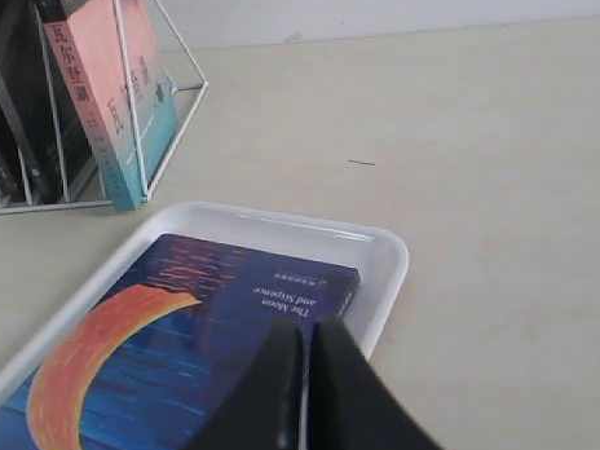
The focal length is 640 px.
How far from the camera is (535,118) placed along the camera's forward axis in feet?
1.58

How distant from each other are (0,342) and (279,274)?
17.7 centimetres

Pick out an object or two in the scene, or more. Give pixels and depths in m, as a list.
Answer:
- pink-and-teal book (93, 65): 0.426 m
- tray (382, 250): 0.394 m
- blue book (170, 364): 0.343 m

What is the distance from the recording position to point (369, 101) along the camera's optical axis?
552mm

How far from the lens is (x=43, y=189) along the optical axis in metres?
0.51

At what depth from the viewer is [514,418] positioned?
29.6 centimetres

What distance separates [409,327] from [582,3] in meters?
0.41

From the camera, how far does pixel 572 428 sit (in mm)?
287

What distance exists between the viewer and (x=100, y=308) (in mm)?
389

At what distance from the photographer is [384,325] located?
1.153 ft

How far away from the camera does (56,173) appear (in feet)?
1.69

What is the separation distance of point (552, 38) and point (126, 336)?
459 millimetres

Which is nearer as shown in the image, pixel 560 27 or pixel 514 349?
pixel 514 349

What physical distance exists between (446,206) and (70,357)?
24.8 centimetres

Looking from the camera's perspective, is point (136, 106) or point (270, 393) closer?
point (270, 393)

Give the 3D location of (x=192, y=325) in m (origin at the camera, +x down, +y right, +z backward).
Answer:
(0.056, -0.061, -0.363)

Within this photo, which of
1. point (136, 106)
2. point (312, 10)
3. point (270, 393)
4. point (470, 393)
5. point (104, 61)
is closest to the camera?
point (270, 393)

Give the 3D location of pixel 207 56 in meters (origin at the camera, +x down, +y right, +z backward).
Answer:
(-0.188, -0.103, -0.705)
